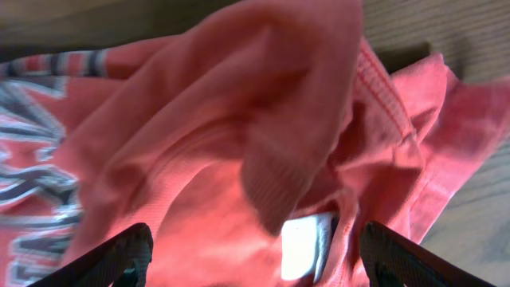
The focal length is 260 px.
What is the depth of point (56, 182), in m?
0.133
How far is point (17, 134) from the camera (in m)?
0.124
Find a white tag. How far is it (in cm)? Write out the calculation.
Location: (307, 230)
Endpoints: (282, 245), (328, 247)
Apparent size = √((328 - 282)² + (247 - 245)²) = 46 px
True size ≈ 2.5 cm
Depth = focal length · true size / apparent size = 260 · 2.5 / 46 = 14.1 cm
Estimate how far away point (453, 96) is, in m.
0.144
